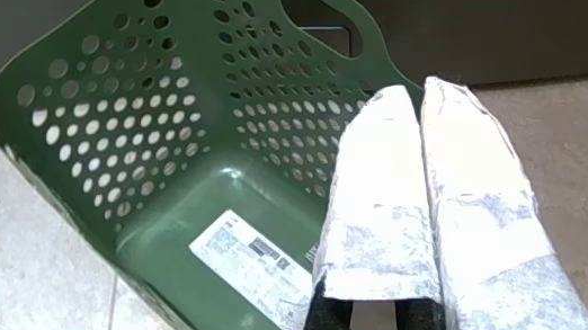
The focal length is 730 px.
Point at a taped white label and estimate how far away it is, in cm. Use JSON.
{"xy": [247, 260], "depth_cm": 83.6}
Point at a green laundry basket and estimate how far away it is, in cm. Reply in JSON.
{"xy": [171, 108], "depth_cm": 80.9}
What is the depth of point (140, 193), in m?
0.841
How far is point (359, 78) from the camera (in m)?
0.649
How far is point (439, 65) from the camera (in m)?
0.926
